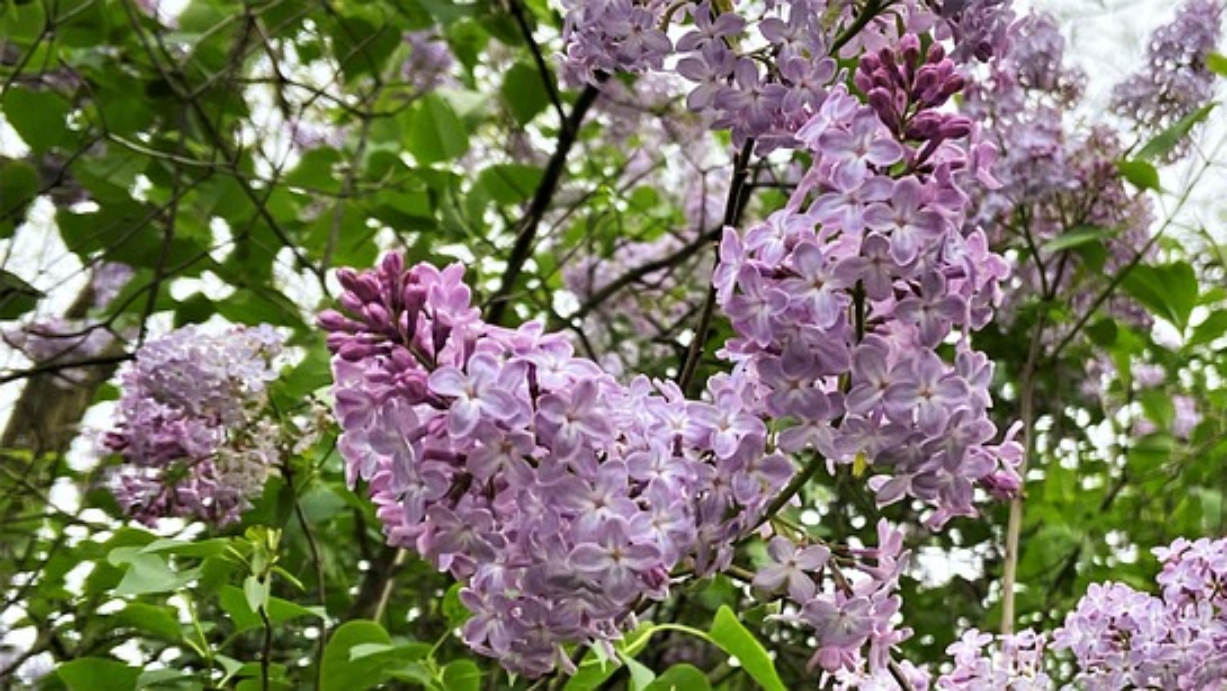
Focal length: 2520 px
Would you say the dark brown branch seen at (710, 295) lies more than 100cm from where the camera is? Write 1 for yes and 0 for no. 0
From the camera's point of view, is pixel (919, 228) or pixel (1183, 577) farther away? pixel (1183, 577)
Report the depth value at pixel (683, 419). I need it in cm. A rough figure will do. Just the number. 70
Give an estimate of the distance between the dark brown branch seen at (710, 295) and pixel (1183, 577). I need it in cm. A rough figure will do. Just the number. 30
